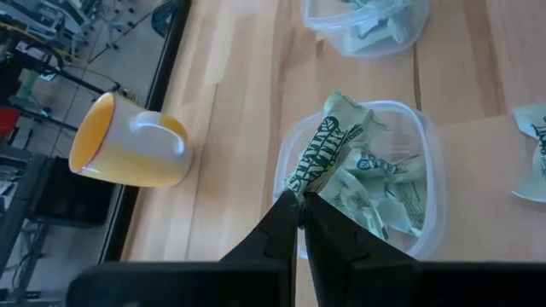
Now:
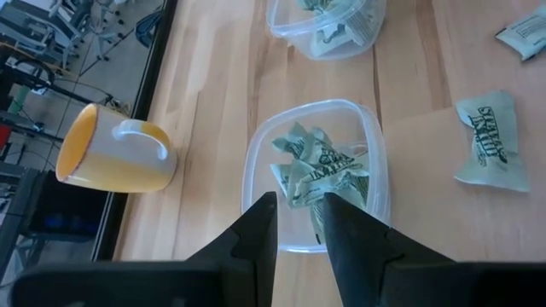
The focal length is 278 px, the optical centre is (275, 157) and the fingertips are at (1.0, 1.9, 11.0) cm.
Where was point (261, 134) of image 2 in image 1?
[295, 133]
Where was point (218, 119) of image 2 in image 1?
[239, 113]
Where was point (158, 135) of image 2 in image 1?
[176, 128]
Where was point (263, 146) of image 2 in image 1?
[296, 146]
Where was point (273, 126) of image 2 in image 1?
[308, 126]
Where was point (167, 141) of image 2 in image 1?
[185, 135]
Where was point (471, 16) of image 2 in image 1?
[531, 16]
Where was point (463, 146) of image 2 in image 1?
[522, 158]
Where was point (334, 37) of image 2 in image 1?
[371, 32]
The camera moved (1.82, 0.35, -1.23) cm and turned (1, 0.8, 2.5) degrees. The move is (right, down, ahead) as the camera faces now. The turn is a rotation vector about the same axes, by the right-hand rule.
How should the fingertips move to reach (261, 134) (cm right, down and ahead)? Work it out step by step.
In image 1: (295, 133)
Lens distortion: small
Without the rotation = (295, 133) rotated by (-1, -0.8, -2.5) degrees = (290, 137)
Parallax in x = 290 - 261 = 29 px
Pixels from centre = 290 - 275 = 15 px
Depth = (focal length * move right - pixels from centre * move ahead) / parallax = (278 * 1.82 - 15 * (-1.23)) / 29 = (505.96 - (-18.45)) / 29 = 524.41 / 29 = 18.1 cm
Right of the camera = (x - centre x) * depth / focal length = (261 - 275) * 18.1 / 278 = -0.9 cm
Down from the camera = (y - centre y) * depth / focal length = (134 - 157) * 18.1 / 278 = -1.5 cm
From the fingertips = (right, down, depth) - fingertips = (-0.9, -1.5, 18.1) - (1.0, 1.9, 11.0) = (-1.9, -3.4, 7.1) cm
Would the fingertips close on that exact spot? no
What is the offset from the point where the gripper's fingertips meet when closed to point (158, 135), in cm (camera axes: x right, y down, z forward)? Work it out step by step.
In image 1: (176, 128)
Lens distortion: small
Without the rotation = (176, 128) rotated by (-1, -0.8, -2.5) degrees = (171, 137)
Parallax in x = 171 - 158 = 13 px
Pixels from centre = 171 - 275 = -104 px
Depth = (focal length * move right - pixels from centre * move ahead) / parallax = (278 * 1.82 - (-104) * (-1.23)) / 13 = (505.96 - 127.92) / 13 = 378.04 / 13 = 29.1 cm
Right of the camera ≈ -12.4 cm
Down from the camera ≈ -2.3 cm
From the fingertips = (right, down, depth) - fingertips = (-12.4, -2.3, 29.1) - (1.0, 1.9, 11.0) = (-13.4, -4.2, 18.1) cm
Would the fingertips close on that exact spot? no
